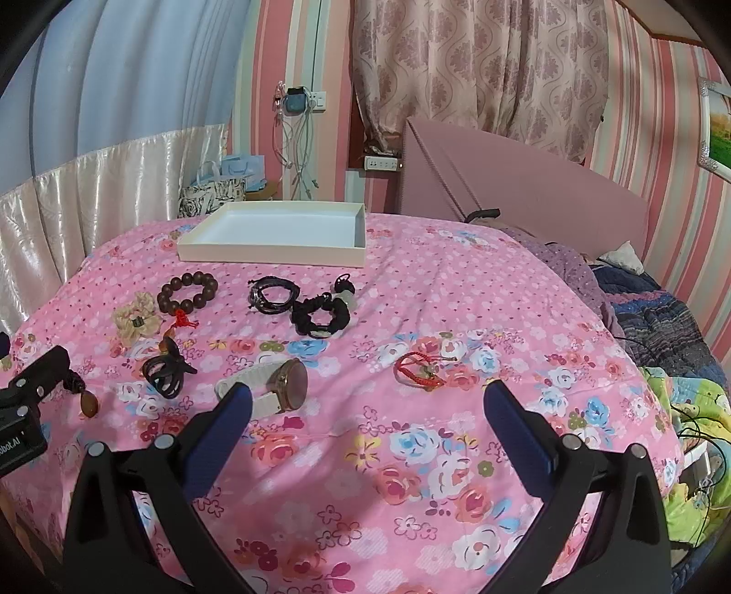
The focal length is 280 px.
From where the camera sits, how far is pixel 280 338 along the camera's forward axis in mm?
297

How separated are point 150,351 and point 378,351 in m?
0.26

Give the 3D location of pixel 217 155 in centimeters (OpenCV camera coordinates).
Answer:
(-68.4, -66.7, 104.2)

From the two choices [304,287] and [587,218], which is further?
[587,218]

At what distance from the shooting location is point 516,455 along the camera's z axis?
0.07 meters

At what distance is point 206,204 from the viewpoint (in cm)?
75.9

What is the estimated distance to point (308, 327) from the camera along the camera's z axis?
0.30m

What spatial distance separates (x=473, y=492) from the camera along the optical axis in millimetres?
170

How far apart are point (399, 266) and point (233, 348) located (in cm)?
28.1

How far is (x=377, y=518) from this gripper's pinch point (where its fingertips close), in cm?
11.8

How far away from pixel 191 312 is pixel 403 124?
1161 millimetres

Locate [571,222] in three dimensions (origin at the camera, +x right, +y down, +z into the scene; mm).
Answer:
(1158, -437, 1241)

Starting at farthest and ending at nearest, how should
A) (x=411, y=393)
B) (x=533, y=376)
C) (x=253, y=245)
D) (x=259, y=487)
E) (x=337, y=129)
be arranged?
(x=337, y=129), (x=253, y=245), (x=533, y=376), (x=411, y=393), (x=259, y=487)

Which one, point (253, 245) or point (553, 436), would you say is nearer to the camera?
point (553, 436)

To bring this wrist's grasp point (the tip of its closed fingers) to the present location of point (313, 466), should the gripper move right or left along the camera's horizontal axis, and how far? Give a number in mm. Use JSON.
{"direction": "left", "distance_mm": 41}

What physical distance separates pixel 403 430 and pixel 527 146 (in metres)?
1.44

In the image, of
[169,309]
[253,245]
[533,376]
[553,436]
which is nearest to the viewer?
[553,436]

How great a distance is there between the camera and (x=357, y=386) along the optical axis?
251 mm

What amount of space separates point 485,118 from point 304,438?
1425mm

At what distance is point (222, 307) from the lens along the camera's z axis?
331mm

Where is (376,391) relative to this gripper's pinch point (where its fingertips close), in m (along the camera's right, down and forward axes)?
(0.008, 0.047, 0.119)

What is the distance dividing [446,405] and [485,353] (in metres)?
0.09

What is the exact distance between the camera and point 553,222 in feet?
4.04

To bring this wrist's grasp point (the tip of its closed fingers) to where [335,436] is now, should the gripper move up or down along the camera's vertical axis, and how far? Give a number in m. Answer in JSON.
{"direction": "down", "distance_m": 0.072}

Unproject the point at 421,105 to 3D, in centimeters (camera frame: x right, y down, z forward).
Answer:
(24.1, -84.3, 99.3)

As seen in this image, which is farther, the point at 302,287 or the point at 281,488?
the point at 302,287

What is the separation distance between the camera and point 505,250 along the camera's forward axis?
0.56 m
